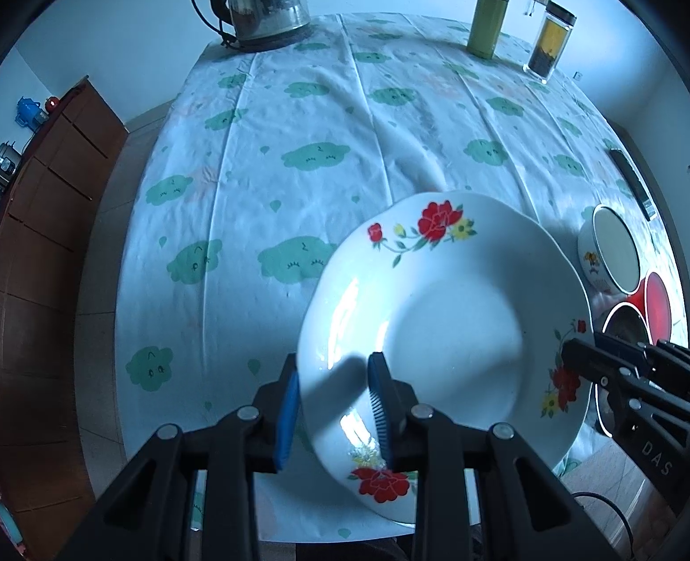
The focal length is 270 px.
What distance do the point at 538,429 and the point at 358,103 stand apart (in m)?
0.383

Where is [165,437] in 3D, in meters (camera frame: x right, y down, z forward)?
(-0.053, 0.046, 0.057)

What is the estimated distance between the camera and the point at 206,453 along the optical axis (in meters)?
0.060

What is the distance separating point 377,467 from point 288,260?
184mm

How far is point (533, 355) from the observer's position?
5.37 inches

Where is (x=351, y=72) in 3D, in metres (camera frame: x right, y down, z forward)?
(0.014, -0.322, 0.330)

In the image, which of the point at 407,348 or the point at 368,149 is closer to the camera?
the point at 407,348

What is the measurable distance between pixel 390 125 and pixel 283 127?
5.15 inches

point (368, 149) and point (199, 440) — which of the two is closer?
point (199, 440)

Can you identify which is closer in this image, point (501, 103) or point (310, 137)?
point (310, 137)

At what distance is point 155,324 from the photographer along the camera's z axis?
22.5 cm

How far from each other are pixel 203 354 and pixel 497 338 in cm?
23.3

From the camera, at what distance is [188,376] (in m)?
0.210

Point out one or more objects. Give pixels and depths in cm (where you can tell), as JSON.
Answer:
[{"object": "brown wooden cabinet", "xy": [46, 237]}, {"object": "green canister", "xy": [488, 24]}, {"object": "tabletop", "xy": [299, 135], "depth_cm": 28.9}]

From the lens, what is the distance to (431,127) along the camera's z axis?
0.287m

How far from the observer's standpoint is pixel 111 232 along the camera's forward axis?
4.028ft

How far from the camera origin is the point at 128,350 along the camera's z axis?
0.216m

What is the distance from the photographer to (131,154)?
143.4cm
